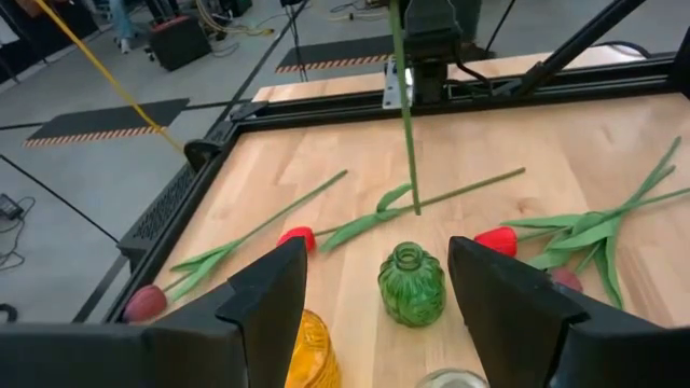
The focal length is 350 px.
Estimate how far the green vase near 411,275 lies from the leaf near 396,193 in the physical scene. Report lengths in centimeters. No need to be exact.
Approximately 14 cm.
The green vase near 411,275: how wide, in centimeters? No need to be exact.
The green vase near 411,275: about 6 cm.
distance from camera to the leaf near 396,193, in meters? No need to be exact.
About 0.44 m.
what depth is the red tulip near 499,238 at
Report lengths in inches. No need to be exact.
14 in.
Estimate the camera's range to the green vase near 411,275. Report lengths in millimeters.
Looks like 318 mm.
